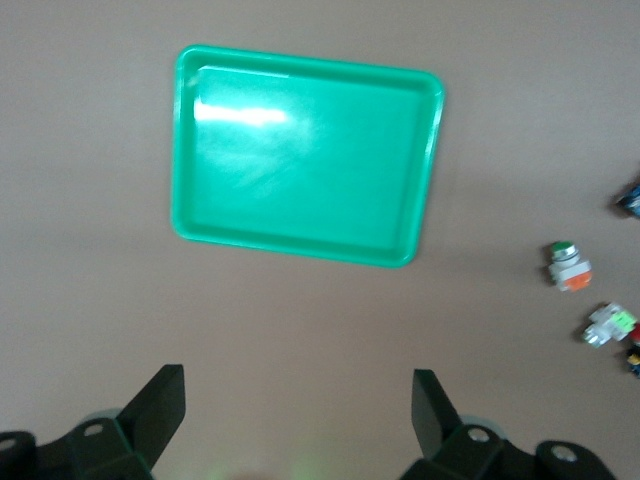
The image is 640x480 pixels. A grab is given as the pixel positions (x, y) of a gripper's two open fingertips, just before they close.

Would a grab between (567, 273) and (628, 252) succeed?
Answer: No

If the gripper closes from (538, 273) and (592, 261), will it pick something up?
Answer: Yes

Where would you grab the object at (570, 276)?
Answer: [[542, 269], [586, 257]]

